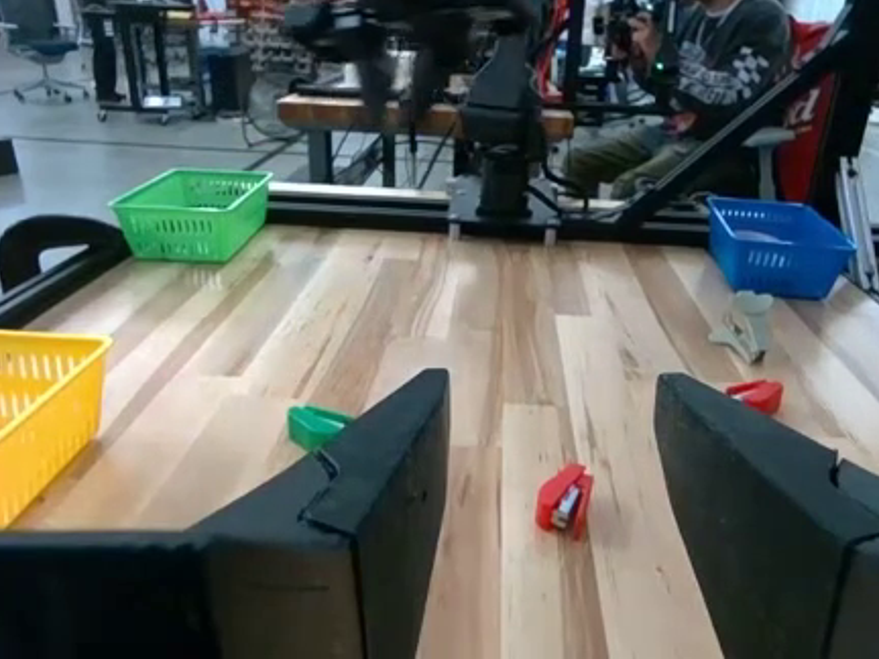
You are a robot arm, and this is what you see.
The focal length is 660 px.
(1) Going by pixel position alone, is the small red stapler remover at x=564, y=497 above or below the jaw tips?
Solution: Below
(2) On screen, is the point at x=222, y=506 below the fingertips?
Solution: Yes
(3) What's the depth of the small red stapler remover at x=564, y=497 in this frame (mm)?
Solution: About 334 mm
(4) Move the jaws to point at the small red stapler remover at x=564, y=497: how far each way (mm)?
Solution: Right: 23 mm, down: 153 mm
